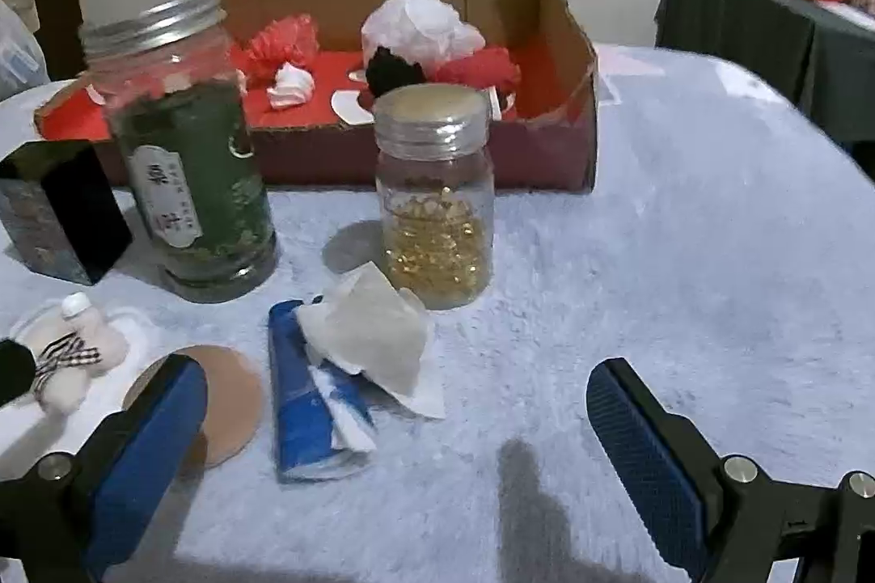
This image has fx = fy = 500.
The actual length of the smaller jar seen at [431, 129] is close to eighty-five millimetres.
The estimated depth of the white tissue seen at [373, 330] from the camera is one hundred sixty-one millimetres.
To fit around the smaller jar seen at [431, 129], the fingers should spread forty-two millimetres.
